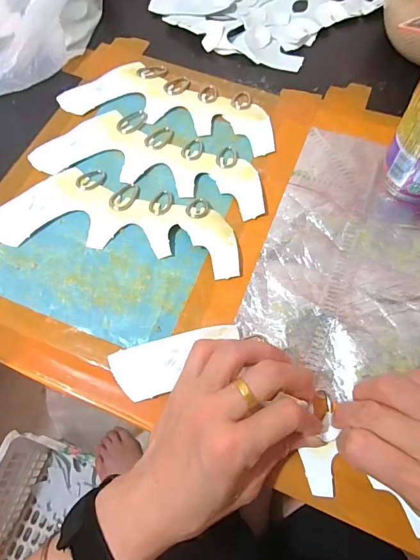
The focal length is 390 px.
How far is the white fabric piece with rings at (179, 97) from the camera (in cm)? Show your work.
Edges: (56, 97), (275, 148)
Actual size ≈ 23.4 cm
Size in pixels = sqrt((275 - 56)^2 + (148 - 97)^2) = 225 px
Depth = focal length * actual size / size in pixels = 390 * 23.4 / 225 = 40.6 cm
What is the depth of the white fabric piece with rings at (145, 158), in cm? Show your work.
Edges: (29, 154), (264, 209)
Actual size ≈ 23.1 cm
Size in pixels = sqrt((264 - 29)^2 + (209 - 154)^2) = 241 px
Depth = focal length * actual size / size in pixels = 390 * 23.1 / 241 = 37.4 cm
